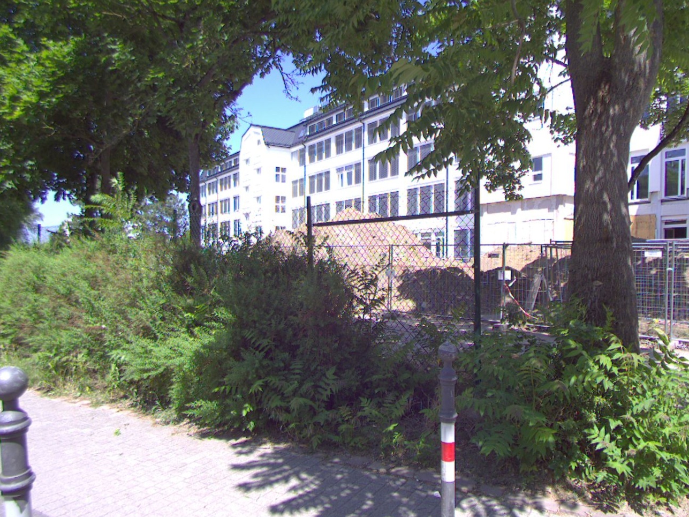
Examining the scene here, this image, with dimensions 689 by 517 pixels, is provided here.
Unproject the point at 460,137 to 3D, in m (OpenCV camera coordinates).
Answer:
(0.74, -0.74, 3.39)

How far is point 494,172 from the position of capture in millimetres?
15972

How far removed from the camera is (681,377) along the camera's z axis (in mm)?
7357

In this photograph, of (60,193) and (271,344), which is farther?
(60,193)

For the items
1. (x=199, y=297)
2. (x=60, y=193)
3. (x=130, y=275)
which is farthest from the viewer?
(x=60, y=193)

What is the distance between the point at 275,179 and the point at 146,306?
6864 centimetres

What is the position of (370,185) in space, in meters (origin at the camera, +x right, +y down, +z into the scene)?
(2.84, -7.65, 57.68)

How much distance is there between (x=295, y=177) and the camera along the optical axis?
7221 cm

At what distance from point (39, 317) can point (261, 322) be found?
10.3 ft

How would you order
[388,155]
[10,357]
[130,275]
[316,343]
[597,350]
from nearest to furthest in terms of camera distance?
[597,350], [388,155], [316,343], [130,275], [10,357]

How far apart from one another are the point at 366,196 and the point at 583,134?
54.7m

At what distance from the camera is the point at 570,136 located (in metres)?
4.47

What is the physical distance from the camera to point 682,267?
14.5 meters

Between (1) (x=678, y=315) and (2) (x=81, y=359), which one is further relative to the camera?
(1) (x=678, y=315)

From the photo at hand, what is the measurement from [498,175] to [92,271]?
41.6 feet

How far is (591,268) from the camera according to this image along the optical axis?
4163mm

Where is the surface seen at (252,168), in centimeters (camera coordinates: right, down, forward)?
(-1293, -1218, 7468)

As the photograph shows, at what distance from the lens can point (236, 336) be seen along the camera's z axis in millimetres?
4905

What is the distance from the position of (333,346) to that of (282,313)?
637mm

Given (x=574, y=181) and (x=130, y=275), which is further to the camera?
(x=130, y=275)

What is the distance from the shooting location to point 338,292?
495 centimetres

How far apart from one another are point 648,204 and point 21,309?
35.8 m

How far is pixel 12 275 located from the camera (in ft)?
21.8
